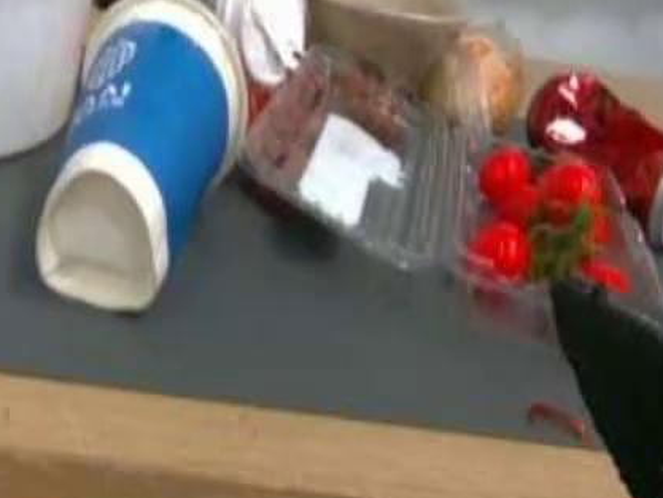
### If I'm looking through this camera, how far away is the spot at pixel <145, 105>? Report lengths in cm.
around 31.1 cm

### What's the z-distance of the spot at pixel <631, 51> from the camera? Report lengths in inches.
around 130.1 in

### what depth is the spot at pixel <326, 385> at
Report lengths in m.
around 0.305 m

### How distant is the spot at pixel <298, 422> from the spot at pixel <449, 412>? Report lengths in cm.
around 6.3 cm

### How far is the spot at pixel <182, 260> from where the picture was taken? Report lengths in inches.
around 13.9 in

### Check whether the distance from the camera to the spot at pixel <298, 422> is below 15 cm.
no

